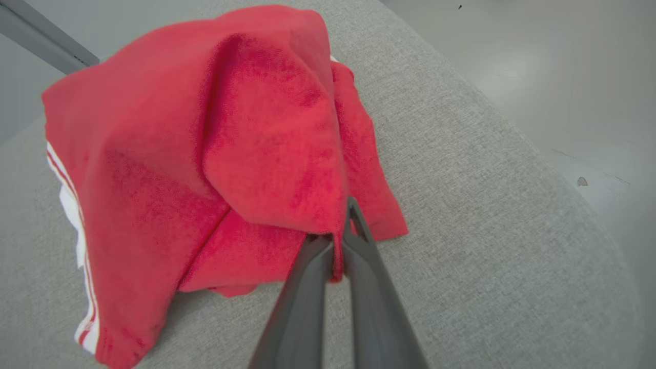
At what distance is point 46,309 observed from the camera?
14.3 centimetres

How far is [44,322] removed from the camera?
14.1cm

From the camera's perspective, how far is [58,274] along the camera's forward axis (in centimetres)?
14.9

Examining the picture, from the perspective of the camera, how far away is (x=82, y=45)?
225mm

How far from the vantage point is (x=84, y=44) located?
0.225 m

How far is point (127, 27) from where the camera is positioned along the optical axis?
21.3 centimetres

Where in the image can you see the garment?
(214, 153)

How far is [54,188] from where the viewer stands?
0.563ft

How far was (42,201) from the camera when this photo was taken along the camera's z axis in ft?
0.552
